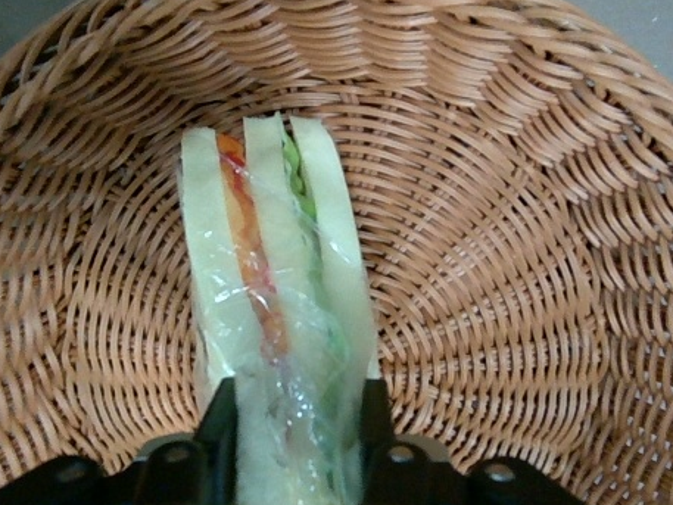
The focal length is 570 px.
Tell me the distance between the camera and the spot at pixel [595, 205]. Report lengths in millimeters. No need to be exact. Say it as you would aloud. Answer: one hundred ninety-nine millimetres
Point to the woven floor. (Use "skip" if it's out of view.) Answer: [505, 306]
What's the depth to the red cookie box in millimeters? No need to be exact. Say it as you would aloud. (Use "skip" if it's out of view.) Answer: skip
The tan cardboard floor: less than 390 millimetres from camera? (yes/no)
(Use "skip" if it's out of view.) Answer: skip
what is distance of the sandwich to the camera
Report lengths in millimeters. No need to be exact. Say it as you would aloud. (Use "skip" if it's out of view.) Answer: one hundred fifty-nine millimetres
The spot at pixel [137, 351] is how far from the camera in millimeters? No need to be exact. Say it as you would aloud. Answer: two hundred thirty-three millimetres
